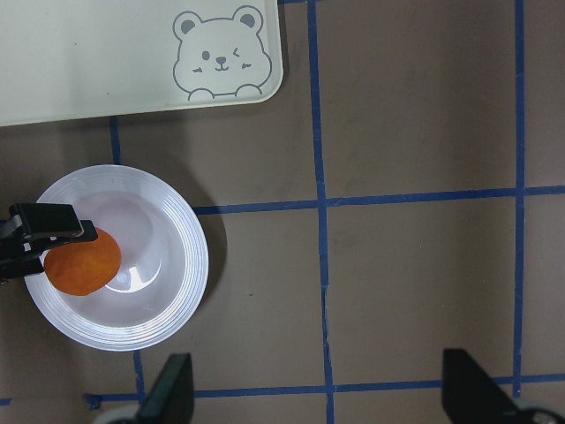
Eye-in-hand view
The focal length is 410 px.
**Which side of the gripper, right or left, faces away from the orange @ [79, 268] in the camera image?**
Right.

**Which side of the plate @ [154, 295] would you tap to send it away from the middle of the picture, left or right?**
Right.

